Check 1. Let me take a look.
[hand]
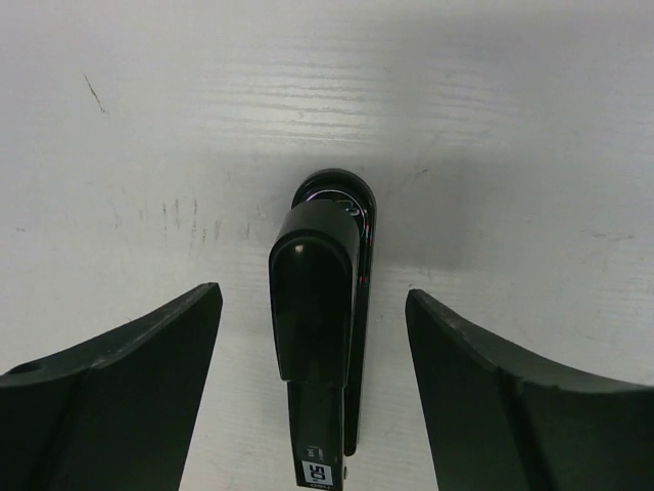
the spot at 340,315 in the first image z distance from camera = 0.13 m
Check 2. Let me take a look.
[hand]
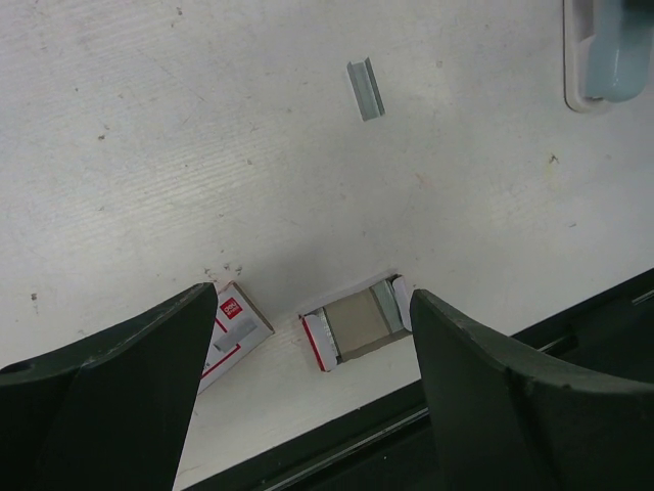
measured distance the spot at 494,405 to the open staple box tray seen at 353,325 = 0.18 m
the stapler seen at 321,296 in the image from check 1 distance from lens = 0.13 m
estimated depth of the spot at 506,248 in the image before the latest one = 0.17 m
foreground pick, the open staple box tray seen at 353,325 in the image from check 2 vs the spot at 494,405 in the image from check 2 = the spot at 494,405 in the image from check 2
